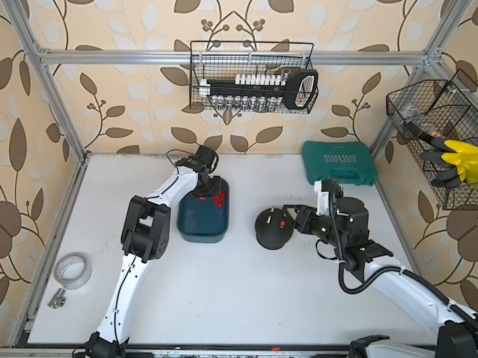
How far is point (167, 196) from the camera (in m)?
0.703
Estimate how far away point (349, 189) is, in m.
1.118
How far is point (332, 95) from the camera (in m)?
1.057
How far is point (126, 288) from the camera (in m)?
0.665
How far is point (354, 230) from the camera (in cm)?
64.8
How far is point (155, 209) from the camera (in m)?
0.658
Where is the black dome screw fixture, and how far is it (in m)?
(269, 228), 0.903 m
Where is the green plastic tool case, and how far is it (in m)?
(348, 162), 1.137 m
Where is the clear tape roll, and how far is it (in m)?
(73, 270), 0.924 m
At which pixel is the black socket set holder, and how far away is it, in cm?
(262, 91), 86.0 cm
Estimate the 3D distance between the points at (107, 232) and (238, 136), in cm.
70.3
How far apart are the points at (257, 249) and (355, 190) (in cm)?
44.8
